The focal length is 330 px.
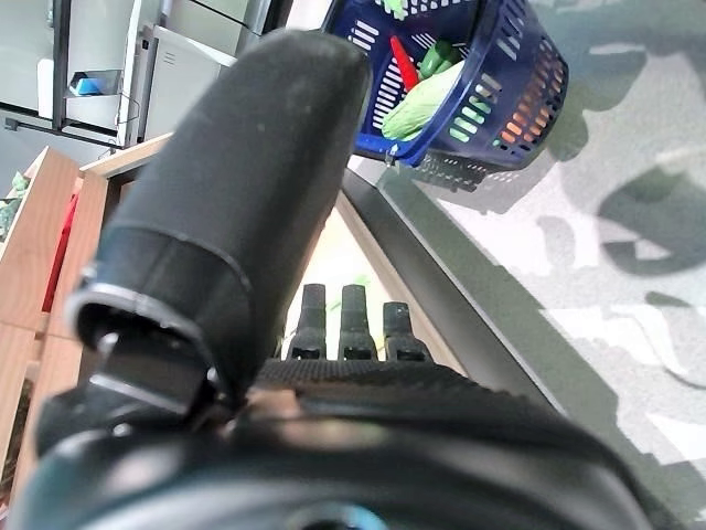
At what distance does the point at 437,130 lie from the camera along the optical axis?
1.291 feet

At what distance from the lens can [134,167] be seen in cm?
63.6

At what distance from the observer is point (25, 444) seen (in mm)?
287

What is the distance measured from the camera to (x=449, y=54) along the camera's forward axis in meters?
0.588
